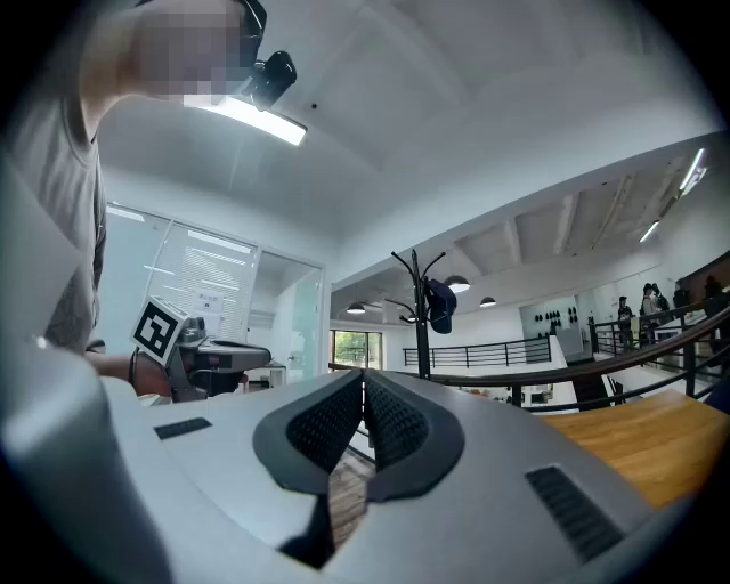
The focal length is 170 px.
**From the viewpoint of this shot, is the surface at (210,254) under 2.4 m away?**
yep

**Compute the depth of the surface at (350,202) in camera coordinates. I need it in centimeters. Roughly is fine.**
271 cm

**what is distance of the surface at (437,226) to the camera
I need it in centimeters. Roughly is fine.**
141 cm

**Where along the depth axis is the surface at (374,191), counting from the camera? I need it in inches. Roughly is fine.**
93 in

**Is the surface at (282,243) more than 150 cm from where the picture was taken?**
yep

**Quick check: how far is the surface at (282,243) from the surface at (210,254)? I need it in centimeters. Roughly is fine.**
90 cm

